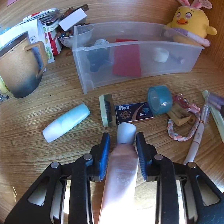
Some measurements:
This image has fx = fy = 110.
1. For a two-finger grasp, how wide is the small brush seen at x=107, y=110 in millimeters? A rough figure will do. Answer in JSON.
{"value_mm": 17}
2. Quick question, how long is the small brush seen at x=107, y=110 in millimeters? A rough figure will do. Answer in JSON.
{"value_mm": 41}
3. Which one is more in the foreground, the pale blue bottle seen at x=67, y=122 or the Max box seen at x=133, y=112? Answer in JSON.
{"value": "pale blue bottle"}
4. Please report the distance between the lens and the yellow chick plush seen at x=190, y=25. (in millimeters) A rough figure will do. Answer in JSON.
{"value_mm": 234}
5. Depth to the red card seen at x=126, y=62, please. (in millimeters) A rough figure will do. Answer in JSON.
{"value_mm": 156}
6. I'd like to know the distance between the yellow chick plush seen at x=190, y=25 and the blue tape roll seen at x=160, y=100. (in millimeters) A rough figure will do. Answer in JSON.
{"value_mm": 324}
